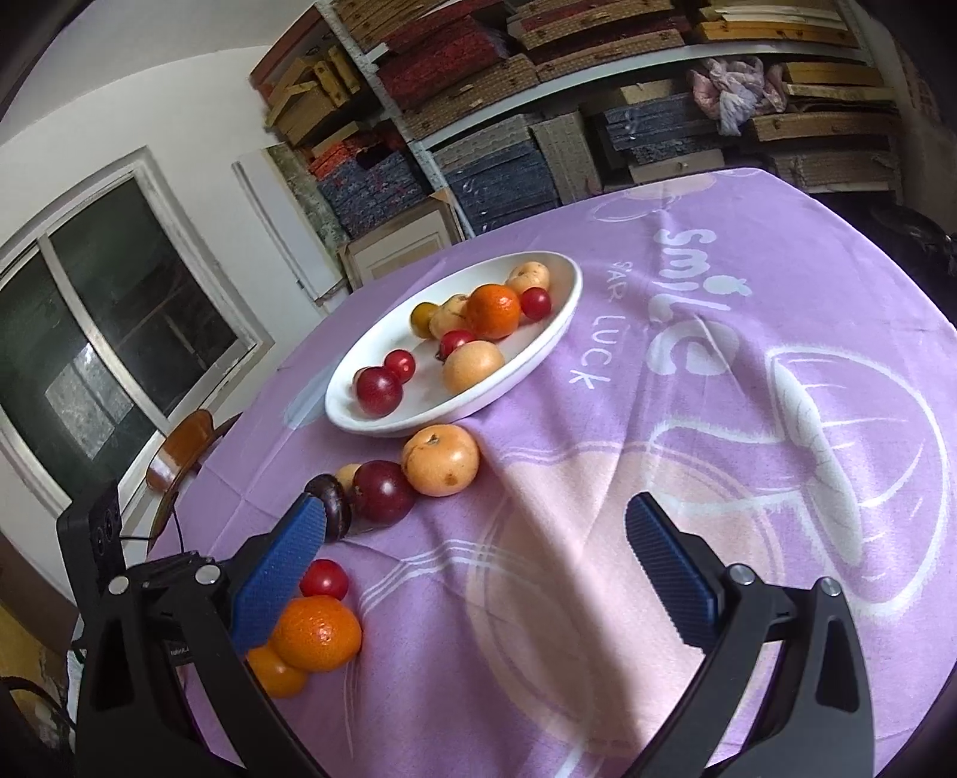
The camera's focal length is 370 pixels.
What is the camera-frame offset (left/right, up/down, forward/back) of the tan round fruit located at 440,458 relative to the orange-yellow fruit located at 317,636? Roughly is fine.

6 centimeters right / 8 centimeters up / 6 centimeters forward.

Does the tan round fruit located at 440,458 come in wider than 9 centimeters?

No.

